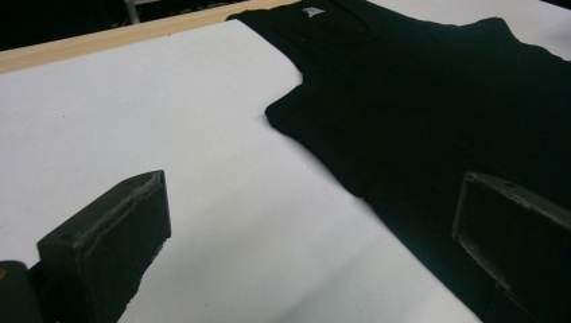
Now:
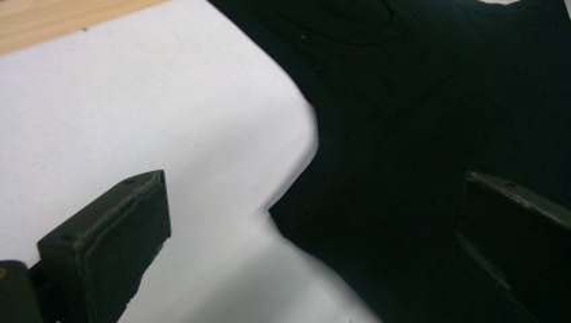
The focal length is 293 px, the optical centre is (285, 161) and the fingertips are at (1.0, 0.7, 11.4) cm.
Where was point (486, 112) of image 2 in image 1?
[426, 81]
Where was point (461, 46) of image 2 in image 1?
[417, 47]
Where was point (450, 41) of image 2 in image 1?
[409, 44]
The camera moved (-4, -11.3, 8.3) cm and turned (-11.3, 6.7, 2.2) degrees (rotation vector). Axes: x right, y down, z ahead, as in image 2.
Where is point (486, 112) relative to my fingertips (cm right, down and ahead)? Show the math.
Same point in image 1: (426, 81)
Lens distortion: small
Without the rotation = (426, 81) rotated by (11.3, -6.7, -2.2) degrees = (391, 15)
Disparity in y = 15 - 112 = -97 px
Pixels from centre = 15 - 161 = -146 px
Depth = (focal length * move down - pixels from centre * move ahead) / disparity = (293 * (-11.3) - (-146) * 8.3) / (-97) = (-3310.9 - (-1211.8)) / (-97) = -2099.1 / (-97) = 21.6 cm
Right of the camera: about 15.0 cm
Down from the camera: about -3.7 cm
Offset = (right, down, depth) - fingertips = (15.0, -3.7, 21.6) - (1.0, 0.7, 11.4) = (14.0, -4.4, 10.2) cm
Between the fingers? no
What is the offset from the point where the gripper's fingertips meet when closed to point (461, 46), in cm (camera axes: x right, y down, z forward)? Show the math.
Same point in image 1: (417, 47)
Lens distortion: small
Without the rotation = (417, 47) rotated by (11.3, -6.7, -2.2) degrees = (383, -24)
Disparity in x = 383 - 461 = -78 px
Pixels from centre = 383 - 285 = 98 px
Depth = (focal length * move right - pixels from centre * move ahead) / disparity = (293 * (-4) - 98 * 8.3) / (-78) = (-1172 - 813.4) / (-78) = -1985.4 / (-78) = 25.5 cm
Right of the camera: about 15.5 cm
Down from the camera: about -10.1 cm
Offset = (right, down, depth) - fingertips = (15.5, -10.1, 25.5) - (1.0, 0.7, 11.4) = (14.5, -10.8, 14.1) cm
Between the fingers? no
